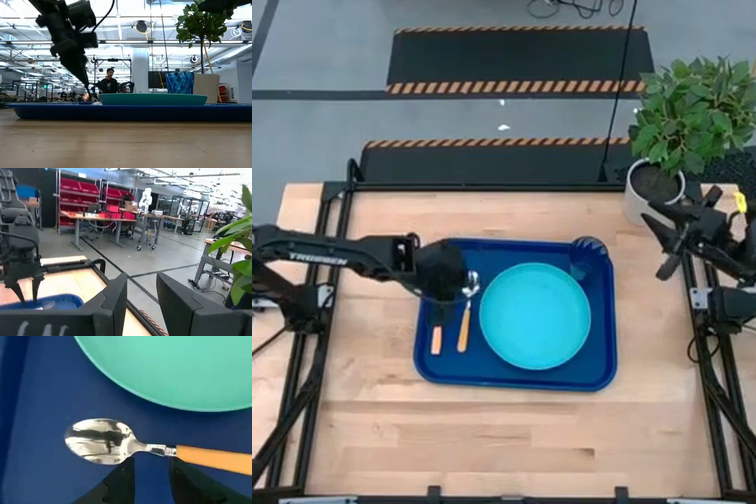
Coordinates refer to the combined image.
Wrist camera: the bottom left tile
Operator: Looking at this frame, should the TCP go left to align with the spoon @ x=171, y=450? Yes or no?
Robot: no
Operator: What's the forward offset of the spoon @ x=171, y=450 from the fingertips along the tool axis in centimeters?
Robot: 6.6 cm
